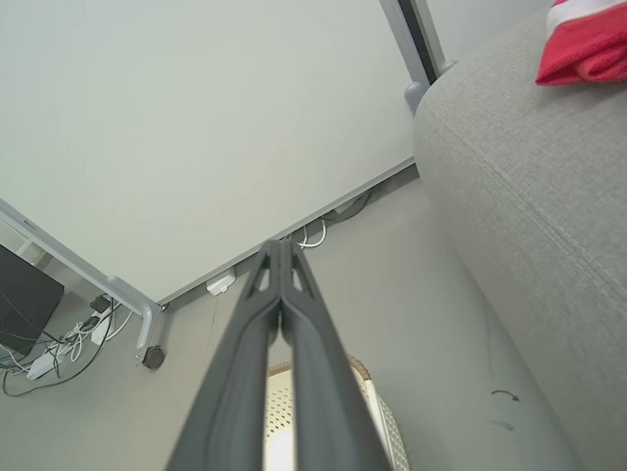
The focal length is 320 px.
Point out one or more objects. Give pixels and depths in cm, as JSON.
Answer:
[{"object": "clothing", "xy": [612, 40], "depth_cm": 21.3}]

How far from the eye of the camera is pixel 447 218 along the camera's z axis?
41.7 centimetres

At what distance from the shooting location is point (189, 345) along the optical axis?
2.904 ft

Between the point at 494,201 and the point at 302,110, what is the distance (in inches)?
19.87

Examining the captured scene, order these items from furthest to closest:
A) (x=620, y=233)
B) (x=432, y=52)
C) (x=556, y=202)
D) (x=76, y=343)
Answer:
(x=76, y=343) → (x=432, y=52) → (x=556, y=202) → (x=620, y=233)

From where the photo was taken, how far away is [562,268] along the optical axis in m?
0.215

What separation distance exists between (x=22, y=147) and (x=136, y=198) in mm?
262

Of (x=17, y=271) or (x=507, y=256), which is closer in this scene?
(x=507, y=256)

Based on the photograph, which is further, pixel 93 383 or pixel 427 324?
pixel 93 383

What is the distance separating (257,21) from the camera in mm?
575

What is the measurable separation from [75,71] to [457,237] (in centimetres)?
73.5

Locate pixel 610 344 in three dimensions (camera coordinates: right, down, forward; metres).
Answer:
(0.162, 0.060, 0.182)

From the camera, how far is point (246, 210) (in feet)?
2.695

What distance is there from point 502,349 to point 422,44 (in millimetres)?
577

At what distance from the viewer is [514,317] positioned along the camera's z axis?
30.0 centimetres

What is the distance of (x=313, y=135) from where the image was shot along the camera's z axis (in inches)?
28.55

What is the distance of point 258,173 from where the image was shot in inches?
30.02

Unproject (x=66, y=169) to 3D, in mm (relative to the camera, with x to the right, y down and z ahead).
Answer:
(-573, -155, 682)
